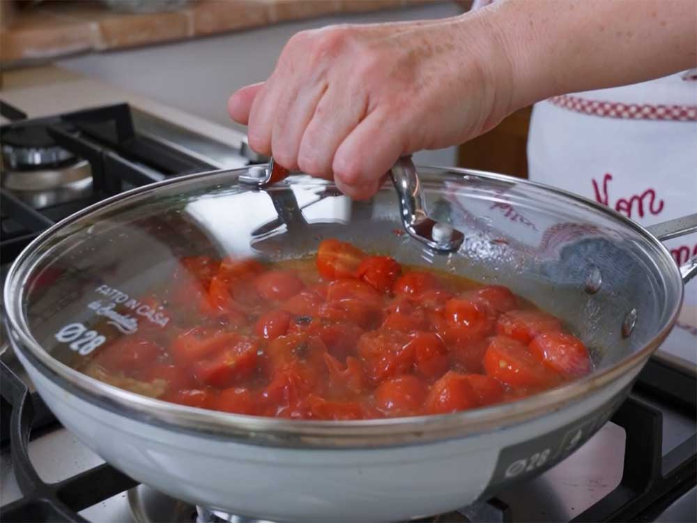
From where this photo was taken, how far away is the cherry tomato at (516, 365)? Tell me briefly.
Answer:
Depth: 58 centimeters.
Report the depth value at the spot at (263, 383). Tell me briefly.
Answer:
Its depth is about 58 centimeters.
Work out how far the spot at (35, 293) is from the camera's viewpoint. Tell me briefly.
Answer:
The depth is 61 centimeters.
What's the z-distance of the spot at (571, 28) from the camera? Tell me briefly.
Answer:
I'd estimate 64 centimeters.
What depth would a depth sensor at the camera report for the spot at (408, 426)? Tell me briefly.
Answer:
Somewhere near 48 centimeters.
How much distance lies between the spot at (571, 28) and the cherry tomato at (516, 365), point to point? Tell me briefly.
Answer:
Straight line: 17 centimeters.
Judging from the image, how far is the spot at (35, 293) from the spot at (408, 426)? Tell me briefly.
Answer:
21 centimeters or so.
